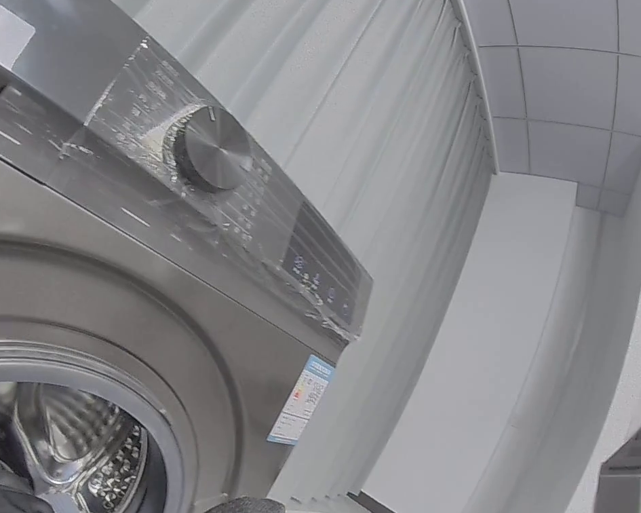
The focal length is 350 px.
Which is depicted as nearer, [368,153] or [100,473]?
[100,473]

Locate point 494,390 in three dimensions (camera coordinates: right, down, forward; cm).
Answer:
(122.7, 85.9, 222.5)

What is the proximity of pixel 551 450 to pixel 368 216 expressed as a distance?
204.4 centimetres

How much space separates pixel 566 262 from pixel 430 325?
1.262 m

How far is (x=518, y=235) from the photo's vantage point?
2711 millimetres

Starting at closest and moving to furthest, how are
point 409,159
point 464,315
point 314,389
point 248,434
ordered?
point 248,434, point 314,389, point 409,159, point 464,315

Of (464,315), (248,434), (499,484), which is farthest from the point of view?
(464,315)

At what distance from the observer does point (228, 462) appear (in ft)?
1.042

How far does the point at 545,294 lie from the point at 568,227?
61.0 cm

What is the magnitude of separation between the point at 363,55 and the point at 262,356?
1344 mm

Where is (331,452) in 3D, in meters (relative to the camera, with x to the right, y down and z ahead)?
(0.088, 1.034, 1.705)

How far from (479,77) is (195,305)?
268.1cm

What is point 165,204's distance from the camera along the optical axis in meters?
0.220

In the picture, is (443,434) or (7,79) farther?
(443,434)

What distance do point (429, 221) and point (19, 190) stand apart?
2.037 meters

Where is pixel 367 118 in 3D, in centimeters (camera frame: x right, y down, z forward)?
(19.4, -54.4, 139.0)

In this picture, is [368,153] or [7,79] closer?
[7,79]

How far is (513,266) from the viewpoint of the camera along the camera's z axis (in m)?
2.612

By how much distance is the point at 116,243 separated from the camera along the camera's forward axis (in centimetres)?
19.9

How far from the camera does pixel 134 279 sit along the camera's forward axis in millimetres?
216

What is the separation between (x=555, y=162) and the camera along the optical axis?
264.5 centimetres

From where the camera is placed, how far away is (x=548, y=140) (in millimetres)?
2504

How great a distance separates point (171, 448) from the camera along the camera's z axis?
0.835ft
